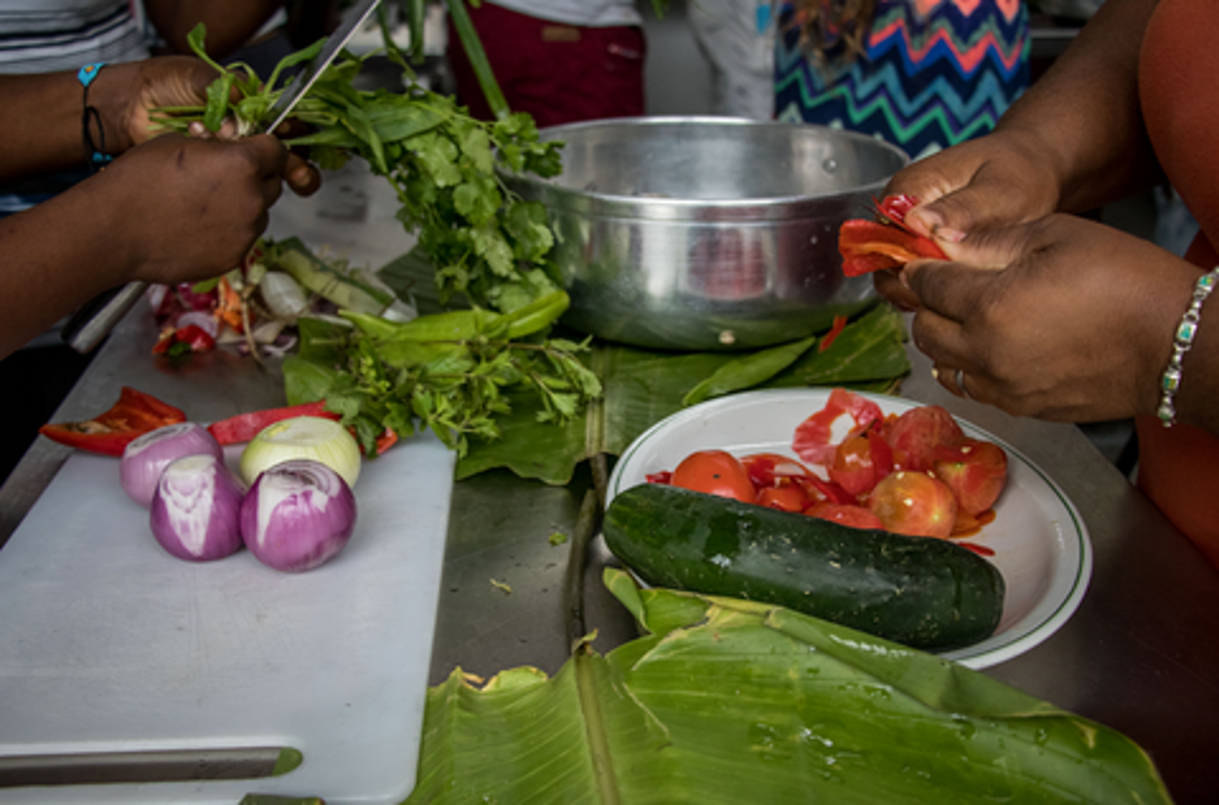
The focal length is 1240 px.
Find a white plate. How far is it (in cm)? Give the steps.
Position in the image: (1017, 526)
Endpoints: (676, 415), (1088, 577)
Apparent span = √((1088 - 676)² + (577 - 415)²) = 443 px
True span ≈ 24.9 cm
Distance = focal length · true span / apparent span = 1240 · 24.9 / 443 = 69.7 cm
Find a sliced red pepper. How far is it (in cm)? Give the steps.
Position in the image: (115, 425)
Endpoints: (44, 435), (181, 410)
Apparent span = √((181 - 44)² + (435 - 410)²) = 139 px
True span ≈ 9.2 cm
Distance = focal length · true span / apparent span = 1240 · 9.2 / 139 = 82.1 cm
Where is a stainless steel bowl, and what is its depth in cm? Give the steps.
Position in the image: (707, 229)
Endpoints: (514, 189), (864, 214)
Apparent span = √((864 - 514)² + (214 - 189)²) = 351 px
True span ≈ 24.5 cm
Distance = focal length · true span / apparent span = 1240 · 24.5 / 351 = 86.6 cm
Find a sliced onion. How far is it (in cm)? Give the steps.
Position in the image: (303, 448)
Endpoints: (242, 453), (359, 448)
Apparent span = √((359 - 242)² + (453 - 448)²) = 117 px
True span ≈ 7.0 cm
Distance = focal length · true span / apparent span = 1240 · 7.0 / 117 = 74.2 cm
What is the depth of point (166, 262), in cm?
80.7
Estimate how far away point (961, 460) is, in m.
0.72
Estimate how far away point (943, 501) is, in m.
0.69
